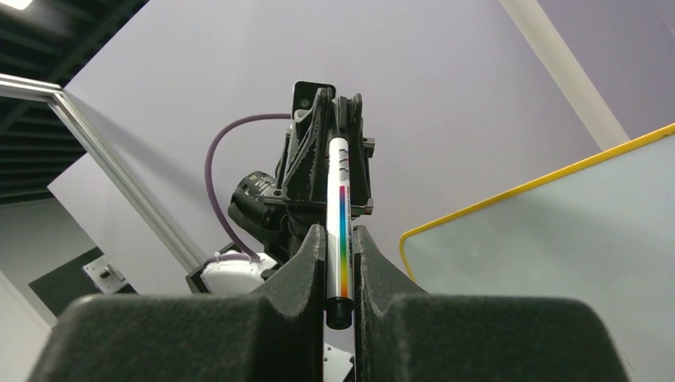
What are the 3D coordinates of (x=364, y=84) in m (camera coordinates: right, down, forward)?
(0.042, -0.227, 0.706)

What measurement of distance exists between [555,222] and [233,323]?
28.7 cm

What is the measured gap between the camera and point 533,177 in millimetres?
695

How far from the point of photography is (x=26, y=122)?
2489mm

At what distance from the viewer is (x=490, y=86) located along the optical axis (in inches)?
26.77

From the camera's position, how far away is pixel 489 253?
12.55 inches

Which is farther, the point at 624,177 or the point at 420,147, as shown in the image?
the point at 420,147

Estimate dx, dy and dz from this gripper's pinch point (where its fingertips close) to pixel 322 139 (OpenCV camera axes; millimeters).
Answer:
(-11, -59, 52)

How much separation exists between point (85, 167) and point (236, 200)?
0.86 meters

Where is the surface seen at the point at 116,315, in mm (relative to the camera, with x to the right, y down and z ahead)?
(-22, 12, 33)

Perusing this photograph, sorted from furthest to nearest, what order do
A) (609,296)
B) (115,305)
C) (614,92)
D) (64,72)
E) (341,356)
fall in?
(64,72)
(614,92)
(341,356)
(609,296)
(115,305)

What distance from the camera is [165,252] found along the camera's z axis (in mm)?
958

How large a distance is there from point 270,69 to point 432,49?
332 millimetres

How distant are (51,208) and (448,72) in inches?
146.66

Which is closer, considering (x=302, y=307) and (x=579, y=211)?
(x=302, y=307)

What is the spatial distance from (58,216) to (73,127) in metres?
3.04

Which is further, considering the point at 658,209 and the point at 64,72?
the point at 64,72

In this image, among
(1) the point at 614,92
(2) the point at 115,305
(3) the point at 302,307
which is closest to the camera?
(2) the point at 115,305

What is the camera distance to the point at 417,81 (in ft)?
2.28

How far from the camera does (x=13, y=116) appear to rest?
2.39 metres

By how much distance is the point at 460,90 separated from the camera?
0.69 metres

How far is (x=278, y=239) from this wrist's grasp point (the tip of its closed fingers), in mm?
206

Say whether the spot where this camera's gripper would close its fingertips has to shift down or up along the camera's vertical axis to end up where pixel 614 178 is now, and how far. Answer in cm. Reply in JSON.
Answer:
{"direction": "up", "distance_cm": 3.8}

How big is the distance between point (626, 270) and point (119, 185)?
0.88 metres

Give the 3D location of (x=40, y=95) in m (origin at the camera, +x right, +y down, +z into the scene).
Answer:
(-0.652, -0.217, 0.735)

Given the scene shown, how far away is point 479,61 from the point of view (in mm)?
676

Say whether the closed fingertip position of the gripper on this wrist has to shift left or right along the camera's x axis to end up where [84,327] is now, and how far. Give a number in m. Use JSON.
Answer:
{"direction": "left", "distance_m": 0.023}
